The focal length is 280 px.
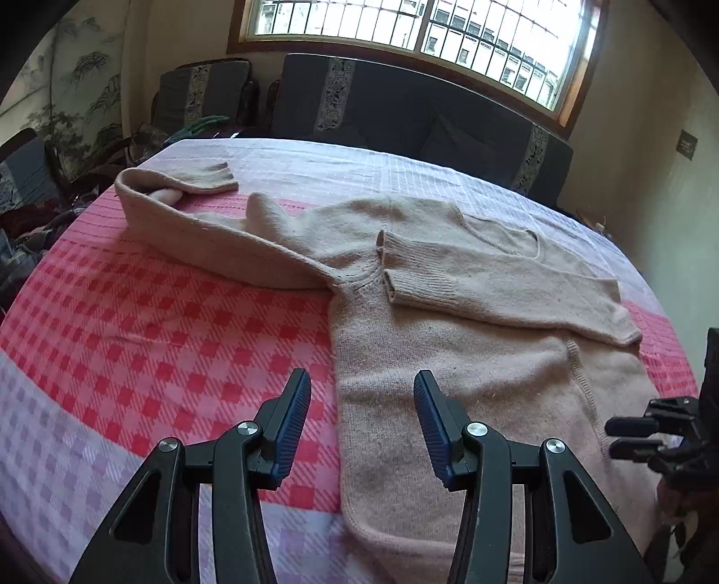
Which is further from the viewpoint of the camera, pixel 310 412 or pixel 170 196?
pixel 170 196

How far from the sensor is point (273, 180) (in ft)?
1.097

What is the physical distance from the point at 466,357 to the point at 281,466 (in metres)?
0.163

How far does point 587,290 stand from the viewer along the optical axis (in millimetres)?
317

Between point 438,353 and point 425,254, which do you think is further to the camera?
point 425,254

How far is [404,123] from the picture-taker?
1033mm

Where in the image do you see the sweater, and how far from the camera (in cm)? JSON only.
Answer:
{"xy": [472, 373], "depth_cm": 18.3}

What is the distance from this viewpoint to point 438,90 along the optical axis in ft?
3.033

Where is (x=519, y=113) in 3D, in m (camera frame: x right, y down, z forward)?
(0.863, -1.039, 1.048)

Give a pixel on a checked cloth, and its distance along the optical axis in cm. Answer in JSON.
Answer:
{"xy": [157, 324], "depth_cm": 16.4}

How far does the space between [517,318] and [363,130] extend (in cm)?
117.1

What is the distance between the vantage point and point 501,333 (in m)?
0.217

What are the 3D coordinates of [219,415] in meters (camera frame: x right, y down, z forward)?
(-0.084, 0.066, 0.139)

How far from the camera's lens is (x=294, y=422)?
8.9 cm

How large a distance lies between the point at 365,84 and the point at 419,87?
0.238 meters

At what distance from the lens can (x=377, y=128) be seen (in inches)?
41.80

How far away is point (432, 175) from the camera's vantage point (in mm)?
465

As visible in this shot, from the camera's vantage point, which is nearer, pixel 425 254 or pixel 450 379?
pixel 450 379

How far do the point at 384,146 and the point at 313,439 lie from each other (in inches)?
49.57
